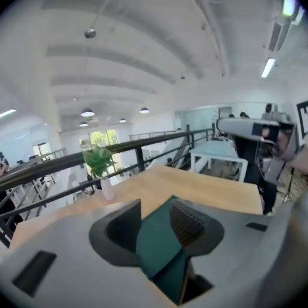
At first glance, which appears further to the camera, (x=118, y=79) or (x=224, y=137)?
(x=118, y=79)

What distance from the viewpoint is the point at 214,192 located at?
40.4cm

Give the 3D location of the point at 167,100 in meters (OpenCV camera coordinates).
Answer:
(0.763, -3.188, 4.882)

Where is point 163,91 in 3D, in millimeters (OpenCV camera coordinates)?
(553, -3708, 4770)

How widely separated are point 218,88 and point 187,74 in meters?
1.548

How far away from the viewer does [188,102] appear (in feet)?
13.772

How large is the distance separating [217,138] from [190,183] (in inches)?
93.50

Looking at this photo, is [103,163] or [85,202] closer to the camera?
[103,163]

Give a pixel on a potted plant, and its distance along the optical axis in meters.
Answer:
(99, 162), 0.324 meters

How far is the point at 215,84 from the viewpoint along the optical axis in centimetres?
294.6

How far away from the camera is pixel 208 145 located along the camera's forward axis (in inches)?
59.77

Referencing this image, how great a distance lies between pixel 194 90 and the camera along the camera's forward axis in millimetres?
3721

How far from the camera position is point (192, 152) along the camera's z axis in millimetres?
1323

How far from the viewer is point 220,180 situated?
0.479 metres

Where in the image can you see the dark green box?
[156,240]

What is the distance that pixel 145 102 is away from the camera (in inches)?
228.20

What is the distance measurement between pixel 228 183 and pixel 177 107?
16.862 feet

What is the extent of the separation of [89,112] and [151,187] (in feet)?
12.862
